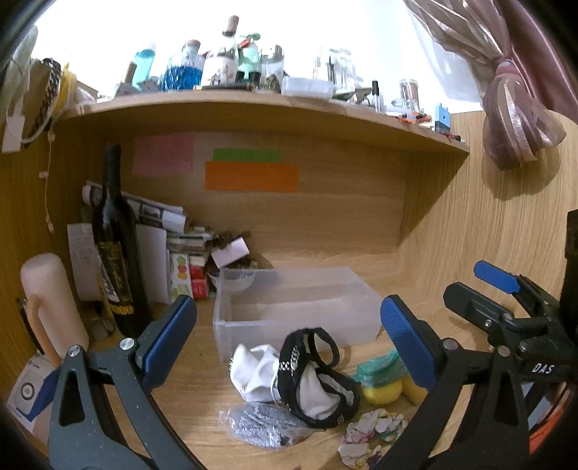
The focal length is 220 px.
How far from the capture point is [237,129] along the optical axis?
0.42 m

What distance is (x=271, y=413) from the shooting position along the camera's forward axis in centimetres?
16.7

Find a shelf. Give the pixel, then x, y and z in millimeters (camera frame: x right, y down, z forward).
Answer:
(253, 105), at (-44, -161, 244)

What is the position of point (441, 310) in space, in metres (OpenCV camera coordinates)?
(0.350, 0.174, 0.396)

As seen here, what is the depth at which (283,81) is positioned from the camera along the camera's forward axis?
0.725 feet

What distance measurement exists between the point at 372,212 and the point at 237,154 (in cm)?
36.8

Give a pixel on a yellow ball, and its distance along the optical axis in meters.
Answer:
(383, 392), 0.187 meters

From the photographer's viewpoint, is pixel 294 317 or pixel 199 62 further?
pixel 294 317

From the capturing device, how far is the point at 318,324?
27.8cm

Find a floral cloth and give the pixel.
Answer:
(372, 430)

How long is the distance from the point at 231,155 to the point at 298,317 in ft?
1.16

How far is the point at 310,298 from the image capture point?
0.44 metres

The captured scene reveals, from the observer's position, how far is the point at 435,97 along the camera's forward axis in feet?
1.35

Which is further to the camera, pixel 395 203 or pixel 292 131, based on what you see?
pixel 395 203

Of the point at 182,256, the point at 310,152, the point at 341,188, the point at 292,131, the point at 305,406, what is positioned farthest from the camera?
the point at 341,188

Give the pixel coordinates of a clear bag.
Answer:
[264, 423]

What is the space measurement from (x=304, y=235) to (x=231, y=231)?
0.17m

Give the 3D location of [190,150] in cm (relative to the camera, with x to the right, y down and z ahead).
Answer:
(-20.8, -17.6, 41.7)

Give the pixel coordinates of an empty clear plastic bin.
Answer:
[296,307]

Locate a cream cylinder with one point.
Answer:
(51, 307)

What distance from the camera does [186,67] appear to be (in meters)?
0.23

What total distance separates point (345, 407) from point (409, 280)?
0.46 meters

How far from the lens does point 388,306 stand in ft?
0.32
